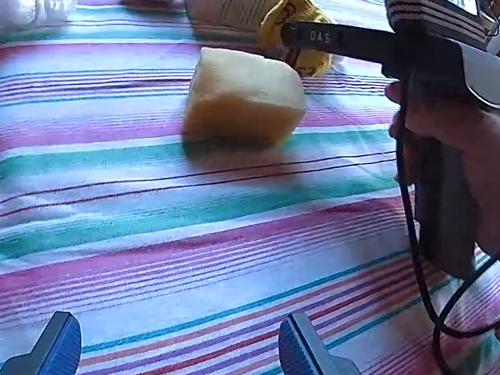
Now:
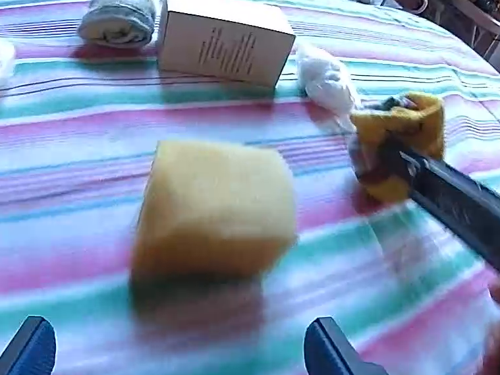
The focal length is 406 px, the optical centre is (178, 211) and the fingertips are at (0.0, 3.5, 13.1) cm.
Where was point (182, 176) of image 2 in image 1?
[224, 67]
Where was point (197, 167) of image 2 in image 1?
[233, 63]
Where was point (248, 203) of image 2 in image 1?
[271, 87]
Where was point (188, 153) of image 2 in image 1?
[224, 55]
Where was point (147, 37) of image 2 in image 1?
out of view
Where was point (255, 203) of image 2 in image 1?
[275, 88]
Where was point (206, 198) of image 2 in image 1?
[241, 79]
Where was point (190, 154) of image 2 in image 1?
[226, 56]
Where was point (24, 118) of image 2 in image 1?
[88, 39]
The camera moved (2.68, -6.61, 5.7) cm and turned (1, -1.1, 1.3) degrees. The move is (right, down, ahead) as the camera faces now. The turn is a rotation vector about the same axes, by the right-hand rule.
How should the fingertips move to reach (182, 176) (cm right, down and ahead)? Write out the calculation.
Same point in image 1: (224, 67)
Lens distortion: too large to triangulate
Depth by eye ≈ 16.7 cm
Right of the camera = (x - centre x) × depth / focal length = (182 - 178) × 16.7 / 406 = 0.2 cm
Down from the camera = (y - centre y) × depth / focal length = (176 - 211) × 16.7 / 406 = -1.4 cm
From the fingertips = (right, down, depth) - fingertips = (0.2, -1.4, 16.7) - (0.0, 3.5, 13.1) = (0.2, -4.9, 3.6) cm
If I closed now, would that point be between the fingertips? no
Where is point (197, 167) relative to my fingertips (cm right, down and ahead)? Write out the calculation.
Same point in image 1: (233, 63)
Lens distortion: too large to triangulate
Depth by eye ≈ 17.2 cm
Right of the camera = (x - centre x) × depth / focal length = (197 - 178) × 17.2 / 406 = 0.8 cm
Down from the camera = (y - centre y) × depth / focal length = (167 - 211) × 17.2 / 406 = -1.9 cm
From the fingertips = (right, down, depth) - fingertips = (0.8, -1.9, 17.2) - (0.0, 3.5, 13.1) = (0.8, -5.4, 4.1) cm
If I closed now, would that point be between the fingertips? no
